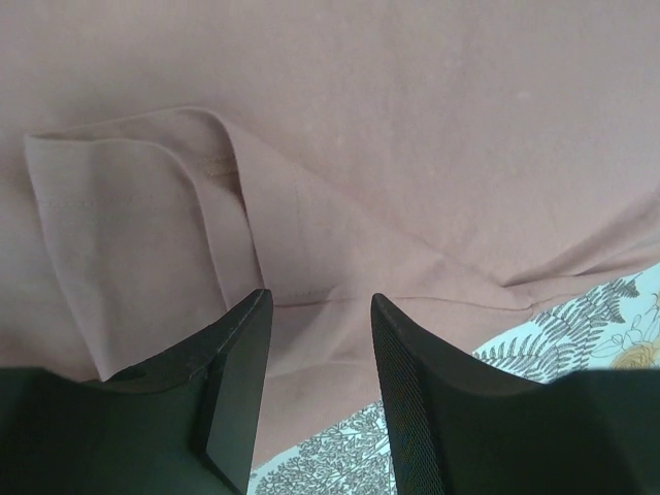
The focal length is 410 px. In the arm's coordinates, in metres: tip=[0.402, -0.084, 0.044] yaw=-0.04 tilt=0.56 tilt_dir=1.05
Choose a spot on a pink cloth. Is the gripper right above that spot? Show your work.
Pink cloth: at (450, 157)
Going straight down, the gripper lands at: (303, 274)
Gap right in the picture ≈ 0.066 m
Gap up in the picture ≈ 0.045 m
Picture right, in the arm's axes = (cos(yaw), sin(yaw)) = (cos(-0.04), sin(-0.04)) = (0.999, -0.040)
Picture up, in the arm's axes = (-sin(yaw), cos(yaw)) = (0.040, 0.999)
Move = gap right · picture right + gap up · picture up = 0.066 · (0.999, -0.040) + 0.045 · (0.040, 0.999) = (0.068, 0.042) m
Target = tip + move = (0.402, -0.084) + (0.068, 0.042) = (0.470, -0.042) m
Distance to move = √(0.068² + 0.042²) = 0.080 m
Lined up (within 0.02 m)? 0.080 ≥ 0.02, so no
